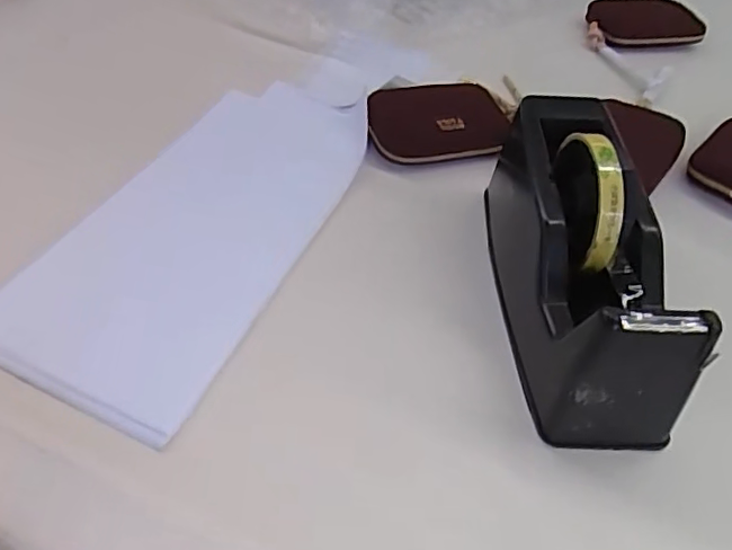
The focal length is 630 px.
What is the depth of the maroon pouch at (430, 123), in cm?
52.7
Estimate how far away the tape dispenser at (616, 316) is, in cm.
37.1
